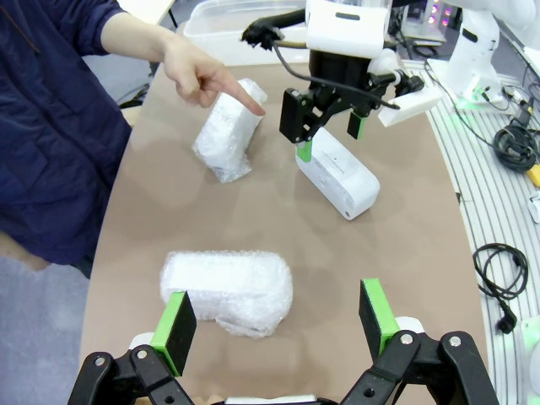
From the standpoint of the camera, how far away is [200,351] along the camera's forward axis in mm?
366

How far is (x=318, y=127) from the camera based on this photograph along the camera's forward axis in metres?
0.350

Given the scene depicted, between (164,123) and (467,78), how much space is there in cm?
81.0

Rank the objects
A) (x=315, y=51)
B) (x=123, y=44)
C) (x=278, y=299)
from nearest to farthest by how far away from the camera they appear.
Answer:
1. (x=315, y=51)
2. (x=278, y=299)
3. (x=123, y=44)

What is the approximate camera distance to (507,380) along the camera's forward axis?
403mm

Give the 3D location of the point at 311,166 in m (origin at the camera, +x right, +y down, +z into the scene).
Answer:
(0.057, -0.061, 0.450)

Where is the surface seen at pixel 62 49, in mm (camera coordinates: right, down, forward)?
(-365, -274, 390)

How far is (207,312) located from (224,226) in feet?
0.490

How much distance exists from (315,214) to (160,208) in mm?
247

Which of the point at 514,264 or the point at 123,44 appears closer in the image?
the point at 123,44

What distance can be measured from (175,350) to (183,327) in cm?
1.6

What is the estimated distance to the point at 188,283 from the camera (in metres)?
0.329

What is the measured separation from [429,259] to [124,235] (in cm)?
47.3

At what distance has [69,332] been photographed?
124.2 cm

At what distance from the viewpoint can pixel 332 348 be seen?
36.1 cm

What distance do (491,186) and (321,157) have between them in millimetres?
506

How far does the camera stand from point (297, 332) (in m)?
0.374

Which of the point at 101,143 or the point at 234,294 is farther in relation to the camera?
the point at 101,143

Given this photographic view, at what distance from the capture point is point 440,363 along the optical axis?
8.1 centimetres

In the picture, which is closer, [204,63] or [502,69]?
[204,63]

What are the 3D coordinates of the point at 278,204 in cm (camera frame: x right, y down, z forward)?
(0.9, -0.5, 46.8)

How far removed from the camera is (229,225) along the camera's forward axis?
45.5 cm

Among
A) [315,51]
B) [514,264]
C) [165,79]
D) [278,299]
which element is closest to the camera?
[315,51]
